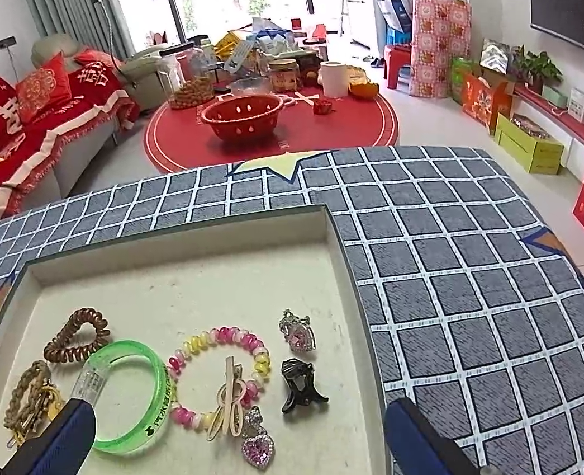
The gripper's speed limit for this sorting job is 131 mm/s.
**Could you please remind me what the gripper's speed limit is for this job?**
The gripper's speed limit is 131 mm/s.

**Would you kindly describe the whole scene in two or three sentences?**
A shallow, pale box holding bracelets, charms and hair accessories rests on a dark cloth with a white grid pattern. Behind it is a round red table crowded with jars, a red basket and other household items. A sofa with red covers is on the left, and boxes and a plant are on the right.

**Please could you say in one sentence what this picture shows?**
It shows a collection of small accessories in a shallow box, with a living area in the background.

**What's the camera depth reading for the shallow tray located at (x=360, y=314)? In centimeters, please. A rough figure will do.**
About 20 cm from the camera.

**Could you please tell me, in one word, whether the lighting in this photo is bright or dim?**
Bright

